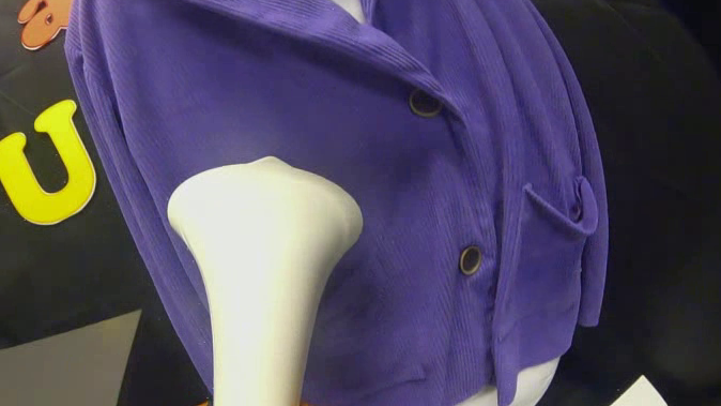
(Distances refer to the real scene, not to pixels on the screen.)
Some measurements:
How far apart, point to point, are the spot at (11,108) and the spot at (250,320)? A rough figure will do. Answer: About 0.93 meters.
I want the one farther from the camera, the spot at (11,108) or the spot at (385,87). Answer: The spot at (11,108).
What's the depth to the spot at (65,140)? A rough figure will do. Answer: About 0.59 meters.
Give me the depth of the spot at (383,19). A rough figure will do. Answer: About 0.20 meters.
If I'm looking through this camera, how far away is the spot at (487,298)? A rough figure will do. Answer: About 0.25 meters.
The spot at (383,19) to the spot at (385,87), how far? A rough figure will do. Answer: About 0.06 meters.
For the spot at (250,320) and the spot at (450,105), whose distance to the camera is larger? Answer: The spot at (450,105).
